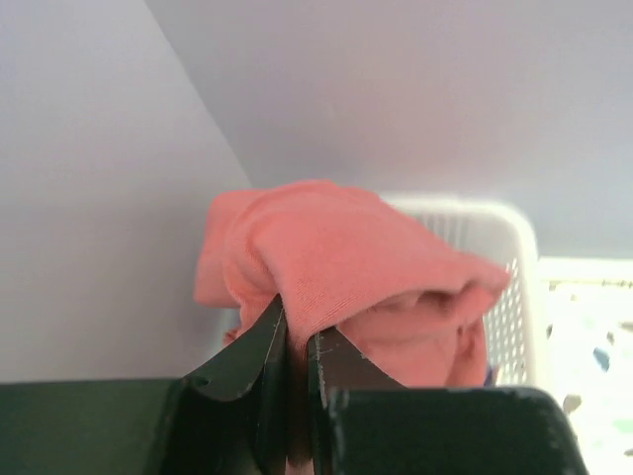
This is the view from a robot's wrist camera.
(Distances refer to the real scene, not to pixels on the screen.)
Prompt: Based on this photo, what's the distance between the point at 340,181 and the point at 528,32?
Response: 7.5in

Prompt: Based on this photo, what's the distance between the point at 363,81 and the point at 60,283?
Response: 8.4in

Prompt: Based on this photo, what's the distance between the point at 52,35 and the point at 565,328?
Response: 17.8in

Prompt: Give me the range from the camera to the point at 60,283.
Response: 7.6in

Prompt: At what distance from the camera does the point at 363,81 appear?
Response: 10.0in

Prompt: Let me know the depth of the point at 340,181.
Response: 14.2in

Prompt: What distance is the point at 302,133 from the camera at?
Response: 12.2in

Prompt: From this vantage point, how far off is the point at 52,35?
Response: 7.2in

